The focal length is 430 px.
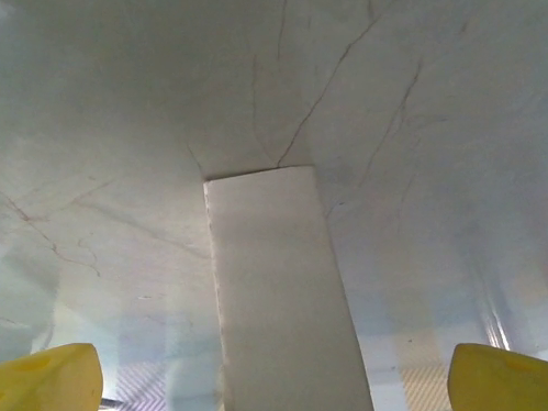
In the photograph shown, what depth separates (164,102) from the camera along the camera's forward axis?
0.274 ft

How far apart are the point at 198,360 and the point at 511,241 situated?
0.945 ft

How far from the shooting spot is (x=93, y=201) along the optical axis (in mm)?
114

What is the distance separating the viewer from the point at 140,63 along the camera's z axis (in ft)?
0.243

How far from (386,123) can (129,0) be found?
2.36 inches

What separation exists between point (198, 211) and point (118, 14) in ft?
0.226

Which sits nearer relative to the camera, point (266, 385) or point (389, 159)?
point (266, 385)

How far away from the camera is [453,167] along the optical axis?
121 millimetres

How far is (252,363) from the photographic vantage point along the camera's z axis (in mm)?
94

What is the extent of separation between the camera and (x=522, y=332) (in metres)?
0.478

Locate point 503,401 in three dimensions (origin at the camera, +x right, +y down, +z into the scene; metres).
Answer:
(0.039, 0.034, 0.074)

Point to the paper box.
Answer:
(284, 312)

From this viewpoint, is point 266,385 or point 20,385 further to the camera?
point 266,385

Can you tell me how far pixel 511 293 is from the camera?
286 mm

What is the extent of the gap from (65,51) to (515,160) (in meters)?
0.116

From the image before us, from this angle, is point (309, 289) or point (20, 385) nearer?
point (20, 385)

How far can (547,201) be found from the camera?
15.1 cm

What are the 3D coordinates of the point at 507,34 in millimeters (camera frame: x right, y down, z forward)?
(43, -31, 78)
